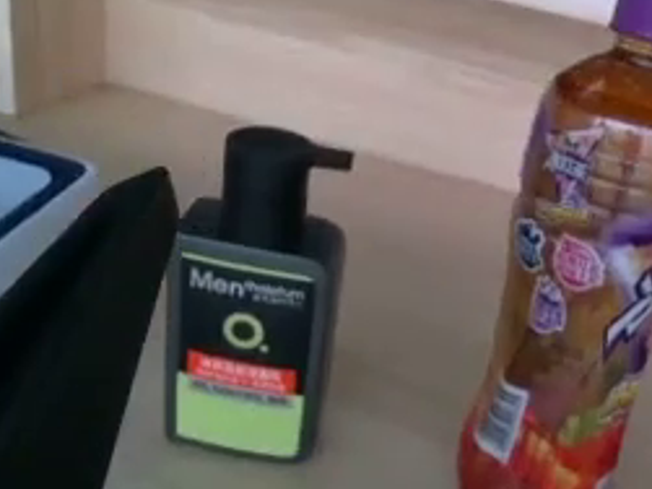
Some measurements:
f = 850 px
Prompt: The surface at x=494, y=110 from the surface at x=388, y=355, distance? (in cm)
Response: Just about 23 centimetres.

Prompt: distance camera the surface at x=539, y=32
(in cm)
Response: 55 centimetres.

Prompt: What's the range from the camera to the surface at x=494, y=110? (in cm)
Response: I'd say 59 centimetres.

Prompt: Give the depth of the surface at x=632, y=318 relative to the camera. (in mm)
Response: Close to 264 millimetres.

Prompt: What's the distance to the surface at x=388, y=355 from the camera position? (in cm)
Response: Close to 44 centimetres.

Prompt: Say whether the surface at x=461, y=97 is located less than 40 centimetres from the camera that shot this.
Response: no

